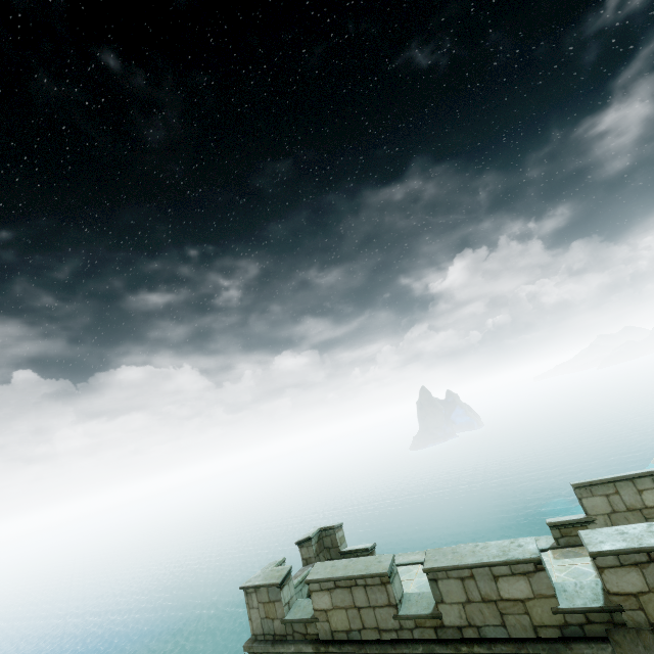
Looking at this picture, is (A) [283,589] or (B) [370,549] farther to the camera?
(B) [370,549]

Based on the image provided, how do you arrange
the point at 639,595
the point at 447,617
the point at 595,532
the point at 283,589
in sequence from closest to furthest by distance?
the point at 639,595, the point at 595,532, the point at 447,617, the point at 283,589

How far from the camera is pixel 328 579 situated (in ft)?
25.1

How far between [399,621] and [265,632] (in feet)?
12.3

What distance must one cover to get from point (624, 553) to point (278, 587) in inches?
291

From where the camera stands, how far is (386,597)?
7.07m

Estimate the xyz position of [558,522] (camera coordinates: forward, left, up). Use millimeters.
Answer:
(8570, -6066, -5129)

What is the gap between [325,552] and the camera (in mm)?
11320

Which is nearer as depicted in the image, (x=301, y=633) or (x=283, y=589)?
(x=301, y=633)

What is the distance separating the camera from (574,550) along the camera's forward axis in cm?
816

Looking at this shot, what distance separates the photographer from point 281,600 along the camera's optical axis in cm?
824

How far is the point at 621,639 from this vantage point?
17.2 ft

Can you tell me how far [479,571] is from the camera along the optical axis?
636cm

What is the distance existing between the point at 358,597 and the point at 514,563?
3.48 meters

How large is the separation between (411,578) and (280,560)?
3.74m

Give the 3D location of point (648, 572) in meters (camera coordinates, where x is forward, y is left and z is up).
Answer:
(5.30, -5.21, -3.98)

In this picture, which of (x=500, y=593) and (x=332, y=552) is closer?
(x=500, y=593)

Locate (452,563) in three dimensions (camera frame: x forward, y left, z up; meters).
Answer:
(6.61, -2.53, -4.78)

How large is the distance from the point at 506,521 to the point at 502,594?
9427 cm

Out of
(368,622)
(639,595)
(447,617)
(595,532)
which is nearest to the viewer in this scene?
(639,595)

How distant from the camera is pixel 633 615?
5316mm

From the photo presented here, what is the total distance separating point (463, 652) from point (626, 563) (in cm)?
336

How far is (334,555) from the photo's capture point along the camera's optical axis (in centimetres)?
1116
